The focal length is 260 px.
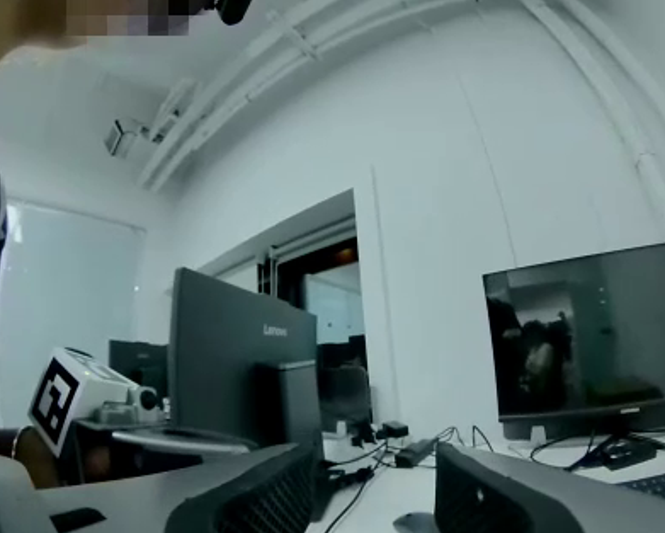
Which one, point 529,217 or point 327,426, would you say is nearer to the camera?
point 529,217

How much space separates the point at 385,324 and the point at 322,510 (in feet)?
2.102

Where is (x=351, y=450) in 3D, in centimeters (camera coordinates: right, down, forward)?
(4.4, 55.2, 64.9)

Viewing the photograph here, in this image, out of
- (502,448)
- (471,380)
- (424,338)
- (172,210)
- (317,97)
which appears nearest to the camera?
(502,448)

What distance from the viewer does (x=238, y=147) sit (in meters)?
2.026

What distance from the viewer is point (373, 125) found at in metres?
1.217

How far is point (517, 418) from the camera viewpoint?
423 mm

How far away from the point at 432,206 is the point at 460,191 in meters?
0.115

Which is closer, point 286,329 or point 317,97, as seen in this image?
point 286,329

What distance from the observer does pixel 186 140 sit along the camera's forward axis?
2.046m

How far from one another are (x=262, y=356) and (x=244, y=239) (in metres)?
1.262

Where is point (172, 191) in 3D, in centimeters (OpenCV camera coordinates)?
(-170.2, -84.4, 262.2)

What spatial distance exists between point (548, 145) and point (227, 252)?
1.803 meters

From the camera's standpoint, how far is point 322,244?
145.8cm

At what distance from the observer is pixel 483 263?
2.507ft

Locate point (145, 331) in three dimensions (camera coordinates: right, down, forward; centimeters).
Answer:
(-172.6, 50.9, 208.2)

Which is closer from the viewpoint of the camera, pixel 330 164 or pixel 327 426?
pixel 327 426

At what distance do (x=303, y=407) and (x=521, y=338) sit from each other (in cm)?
51.3

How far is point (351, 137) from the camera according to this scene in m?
1.285

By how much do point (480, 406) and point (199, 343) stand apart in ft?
2.574

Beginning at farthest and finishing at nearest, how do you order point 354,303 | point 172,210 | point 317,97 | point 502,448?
point 172,210 > point 317,97 > point 354,303 > point 502,448

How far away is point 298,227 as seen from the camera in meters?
1.455

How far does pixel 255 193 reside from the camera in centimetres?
166.8
